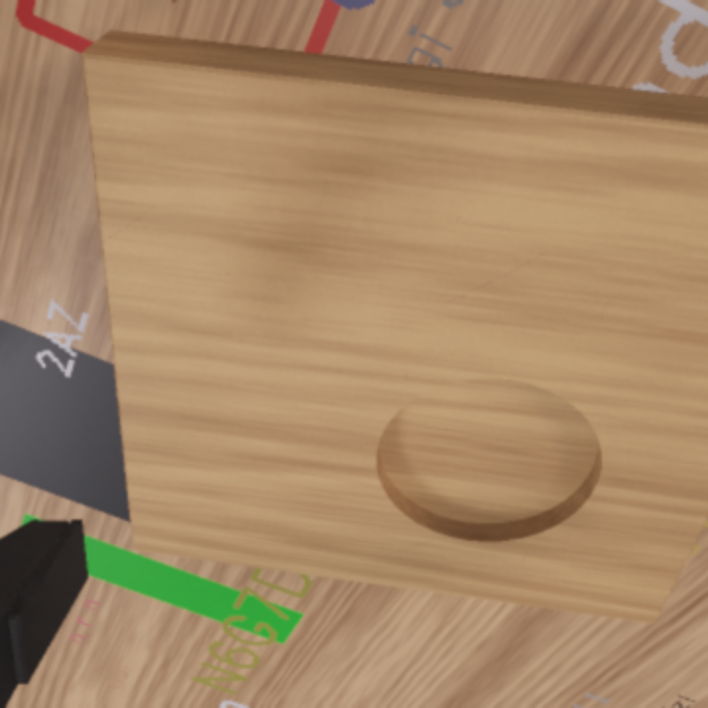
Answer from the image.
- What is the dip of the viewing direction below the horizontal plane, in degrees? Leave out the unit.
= 54
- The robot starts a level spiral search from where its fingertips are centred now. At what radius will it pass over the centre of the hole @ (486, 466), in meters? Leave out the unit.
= 0.013
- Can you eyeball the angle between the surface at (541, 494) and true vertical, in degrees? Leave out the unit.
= 90
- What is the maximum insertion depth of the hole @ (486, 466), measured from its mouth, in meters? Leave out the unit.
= 0.005
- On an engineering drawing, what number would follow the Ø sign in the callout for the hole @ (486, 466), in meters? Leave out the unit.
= 0.041
